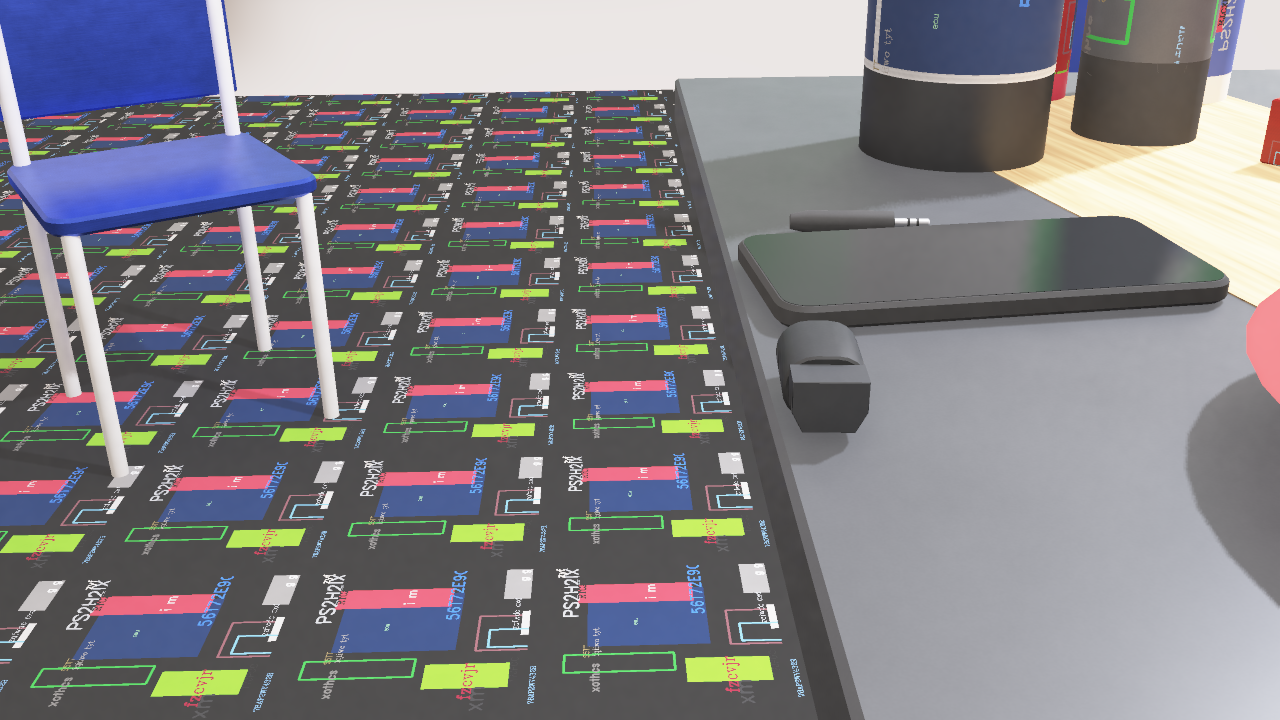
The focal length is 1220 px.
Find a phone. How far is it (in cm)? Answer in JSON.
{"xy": [975, 271], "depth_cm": 41.2}
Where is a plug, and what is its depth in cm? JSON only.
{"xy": [823, 377], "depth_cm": 31.8}
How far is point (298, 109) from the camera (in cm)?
462.8
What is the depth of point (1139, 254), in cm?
42.6
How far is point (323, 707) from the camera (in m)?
1.541
